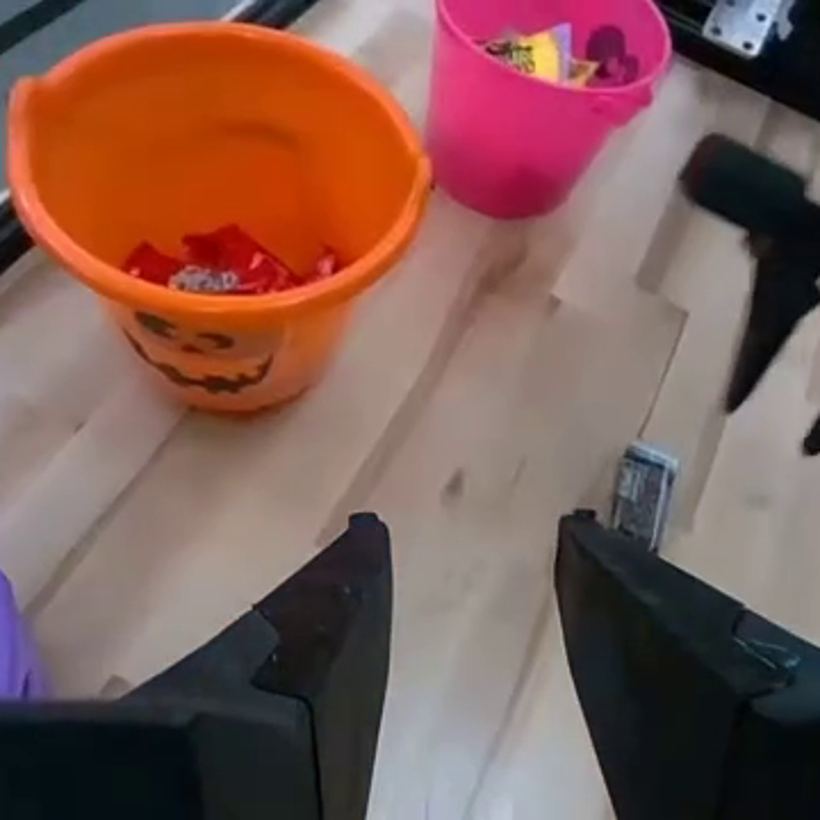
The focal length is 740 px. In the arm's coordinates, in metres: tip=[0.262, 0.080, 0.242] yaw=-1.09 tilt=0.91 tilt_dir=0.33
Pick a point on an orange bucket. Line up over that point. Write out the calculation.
Orange bucket: at (203, 126)
Where the gripper would land: (328, 758)
Error right in the picture ≈ -0.087 m
Error up in the picture ≈ 0.275 m
Picture right, in the arm's axes = (cos(yaw), sin(yaw)) = (cos(-1.09), sin(-1.09)) = (0.462, -0.887)
Picture up, in the arm's axes = (-sin(yaw), cos(yaw)) = (0.887, 0.462)
Move = error right × picture right + error up × picture up = -0.087 × (0.462, -0.887) + 0.275 × (0.887, 0.462) = (0.204, 0.204) m
Goal = tip + move = (0.262, 0.080) + (0.204, 0.204) = (0.466, 0.284) m
Length of the move = √(0.204² + 0.204²) = 0.288 m
Lined up to begin with (within 0.02 m)? 0.288 ≥ 0.02, so no
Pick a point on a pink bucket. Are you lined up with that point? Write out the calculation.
Pink bucket: at (522, 128)
Where the gripper would land: (328, 758)
Error right in the picture ≈ 0.086 m
Error up in the picture ≈ 0.324 m
Picture right, in the arm's axes = (cos(yaw), sin(yaw)) = (cos(-1.09), sin(-1.09)) = (0.462, -0.887)
Picture up, in the arm's axes = (-sin(yaw), cos(yaw)) = (0.887, 0.462)
Move = error right × picture right + error up × picture up = 0.086 × (0.462, -0.887) + 0.324 × (0.887, 0.462) = (0.327, 0.073) m
Goal = tip + move = (0.262, 0.080) + (0.327, 0.073) = (0.589, 0.153) m
Length of the move = √(0.327² + 0.073²) = 0.335 m
Lined up (within 0.02 m)? 0.335 ≥ 0.02, so no
